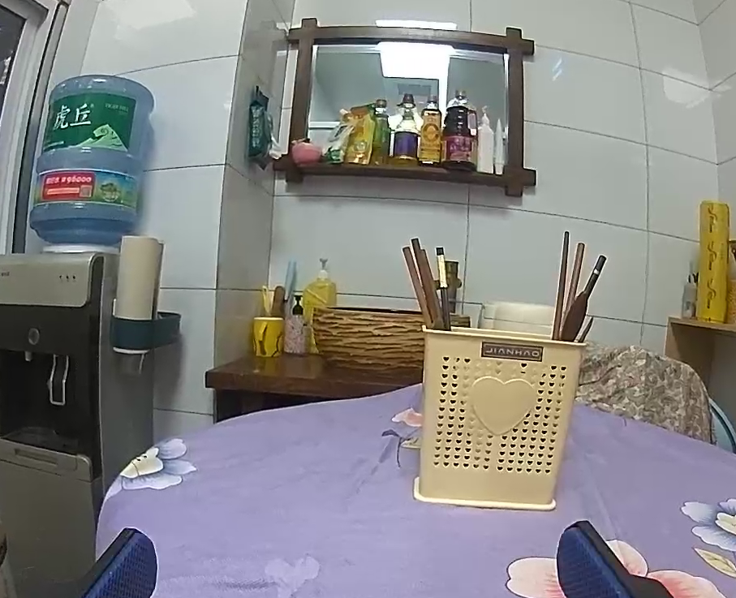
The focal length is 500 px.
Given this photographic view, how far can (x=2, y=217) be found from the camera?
0.968 metres

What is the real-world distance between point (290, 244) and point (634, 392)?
1045mm

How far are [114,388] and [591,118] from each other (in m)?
1.550

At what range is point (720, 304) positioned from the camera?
3.882 feet

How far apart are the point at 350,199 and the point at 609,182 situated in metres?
0.816

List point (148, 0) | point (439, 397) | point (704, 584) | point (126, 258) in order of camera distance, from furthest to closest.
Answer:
point (148, 0) → point (126, 258) → point (439, 397) → point (704, 584)

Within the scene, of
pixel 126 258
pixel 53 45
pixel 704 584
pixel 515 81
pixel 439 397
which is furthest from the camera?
pixel 515 81

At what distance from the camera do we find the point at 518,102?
142.2cm

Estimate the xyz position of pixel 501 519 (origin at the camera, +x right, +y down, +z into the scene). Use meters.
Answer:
(0.114, 0.182, 0.379)

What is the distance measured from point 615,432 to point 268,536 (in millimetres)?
556

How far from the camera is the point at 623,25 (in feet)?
4.624

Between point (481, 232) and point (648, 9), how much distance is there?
44.89 inches

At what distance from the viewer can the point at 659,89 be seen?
1404 mm

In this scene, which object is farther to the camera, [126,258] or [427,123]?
[427,123]

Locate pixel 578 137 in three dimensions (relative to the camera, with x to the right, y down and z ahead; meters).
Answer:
(0.662, -0.536, 1.434)

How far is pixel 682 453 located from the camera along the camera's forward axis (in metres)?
0.563

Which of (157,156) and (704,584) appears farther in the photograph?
(157,156)

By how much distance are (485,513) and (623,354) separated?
0.780m

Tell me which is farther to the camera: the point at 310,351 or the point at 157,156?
the point at 310,351

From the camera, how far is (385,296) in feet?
4.876

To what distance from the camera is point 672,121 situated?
1401 millimetres

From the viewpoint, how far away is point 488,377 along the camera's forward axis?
403 mm

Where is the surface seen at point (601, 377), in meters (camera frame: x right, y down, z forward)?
(0.527, 0.160, 1.025)
